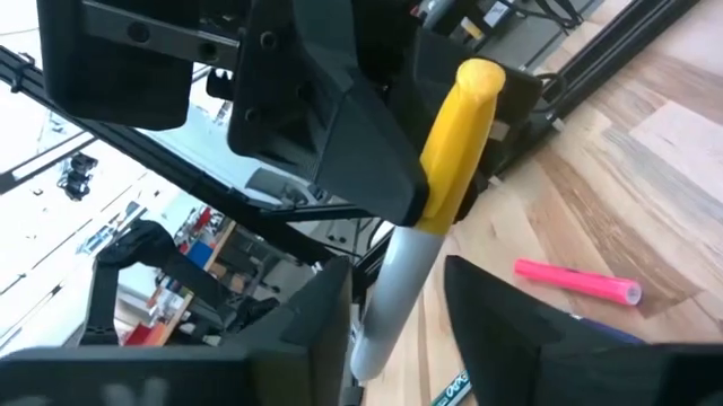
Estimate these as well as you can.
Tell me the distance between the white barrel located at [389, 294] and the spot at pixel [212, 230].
4.68 m
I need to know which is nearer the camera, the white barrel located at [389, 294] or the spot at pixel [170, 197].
the white barrel located at [389, 294]
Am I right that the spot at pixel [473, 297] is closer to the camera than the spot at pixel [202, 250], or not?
yes
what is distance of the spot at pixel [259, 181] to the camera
3.66 m
